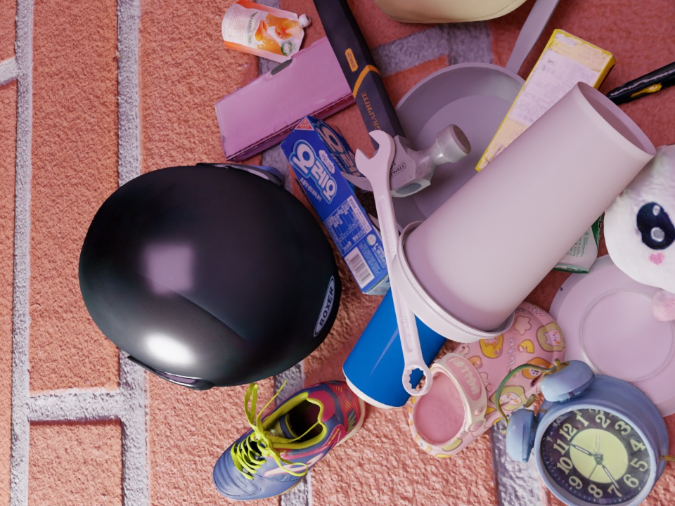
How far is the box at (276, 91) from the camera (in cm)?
81.9
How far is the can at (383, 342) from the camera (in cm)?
67.7
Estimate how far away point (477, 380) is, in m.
0.593
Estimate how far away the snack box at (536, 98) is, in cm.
60.6
